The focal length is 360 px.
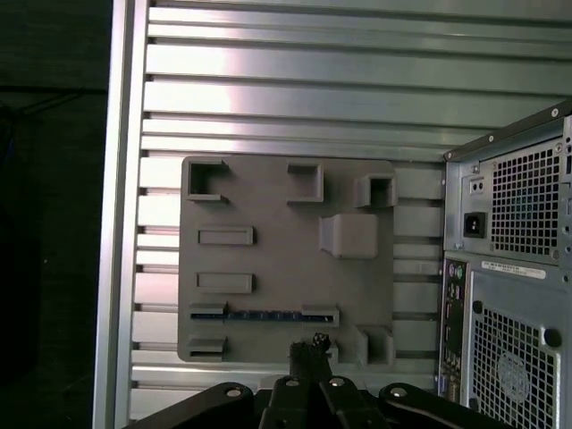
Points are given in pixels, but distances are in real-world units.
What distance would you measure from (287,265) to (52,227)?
1.103 m

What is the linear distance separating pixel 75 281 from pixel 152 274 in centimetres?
96.4

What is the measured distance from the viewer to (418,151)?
0.372 m

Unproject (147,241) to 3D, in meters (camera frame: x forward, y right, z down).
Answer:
(0.366, -0.141, 0.023)

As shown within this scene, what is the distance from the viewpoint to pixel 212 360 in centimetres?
33.4

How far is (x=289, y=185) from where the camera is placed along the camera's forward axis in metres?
0.362

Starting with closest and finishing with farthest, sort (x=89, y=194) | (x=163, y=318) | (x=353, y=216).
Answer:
(x=353, y=216), (x=163, y=318), (x=89, y=194)

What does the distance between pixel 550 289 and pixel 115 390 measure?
0.393 m

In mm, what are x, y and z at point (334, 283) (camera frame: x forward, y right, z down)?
(361, 51, 66)

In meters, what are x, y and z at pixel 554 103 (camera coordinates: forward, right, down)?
(0.377, 0.291, -0.125)

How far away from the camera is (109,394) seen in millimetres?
360

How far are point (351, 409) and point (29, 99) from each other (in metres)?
1.398

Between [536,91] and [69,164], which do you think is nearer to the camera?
[536,91]

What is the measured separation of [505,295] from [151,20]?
1.382ft

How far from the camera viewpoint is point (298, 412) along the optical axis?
0.088 metres

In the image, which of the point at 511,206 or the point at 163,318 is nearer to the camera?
the point at 511,206

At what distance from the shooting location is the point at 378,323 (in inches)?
14.25

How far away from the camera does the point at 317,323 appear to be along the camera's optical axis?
1.103ft

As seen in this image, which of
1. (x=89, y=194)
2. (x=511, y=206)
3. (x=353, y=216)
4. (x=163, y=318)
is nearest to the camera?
(x=353, y=216)

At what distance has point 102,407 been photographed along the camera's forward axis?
0.358 m

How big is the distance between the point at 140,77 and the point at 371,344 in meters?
0.360

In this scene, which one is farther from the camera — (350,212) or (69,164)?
(69,164)

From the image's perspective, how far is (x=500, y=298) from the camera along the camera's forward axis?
26.6cm
